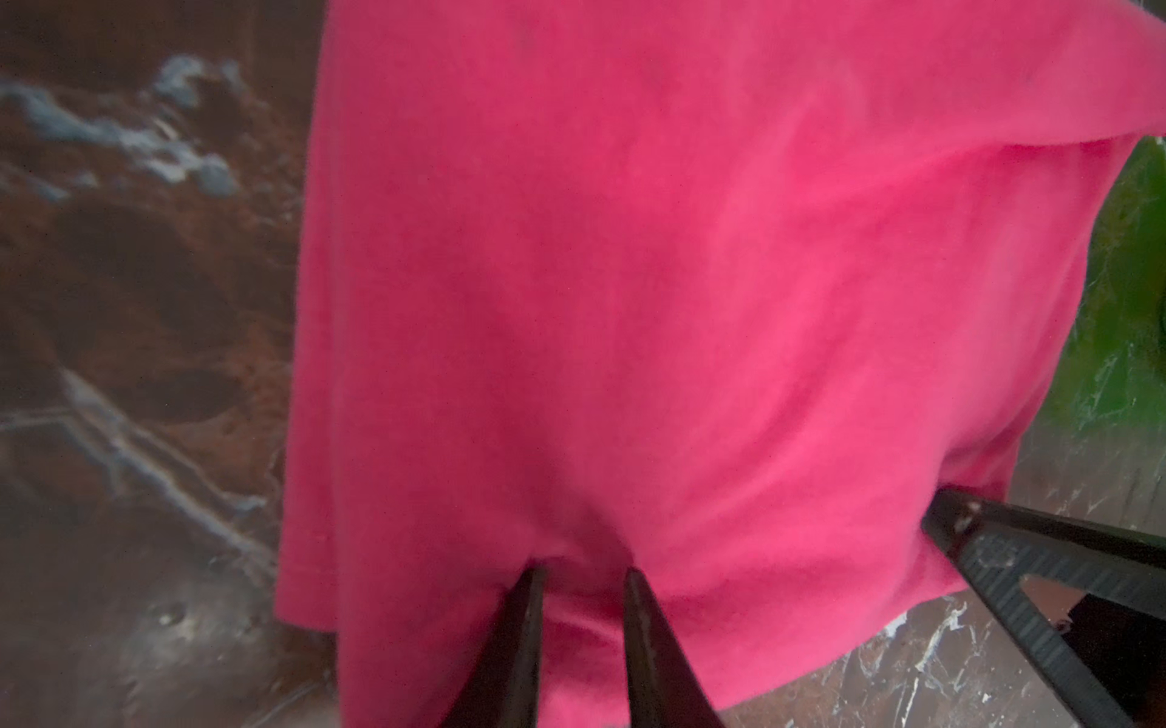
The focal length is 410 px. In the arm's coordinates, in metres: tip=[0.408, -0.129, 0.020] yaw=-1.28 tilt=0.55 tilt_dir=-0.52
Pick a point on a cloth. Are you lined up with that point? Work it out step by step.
Cloth: at (694, 251)
Spot straight below the gripper: (573, 591)
Error right in the image ≈ 0.024 m
Error up in the image ≈ 0.073 m
Image right, in the arm's axes = (cos(yaw), sin(yaw)) = (cos(-1.28), sin(-1.28)) = (0.287, -0.958)
Image up, in the arm's axes = (-sin(yaw), cos(yaw)) = (0.958, 0.287)
Move = error right · image right + error up · image up = 0.024 · (0.287, -0.958) + 0.073 · (0.958, 0.287) = (0.077, -0.002) m
Target = tip + move = (0.408, -0.129) + (0.077, -0.002) = (0.485, -0.131) m
Length of the move = √(0.077² + (-0.002)²) = 0.077 m
Lined up (within 0.02 m)? 0.077 ≥ 0.02, so no
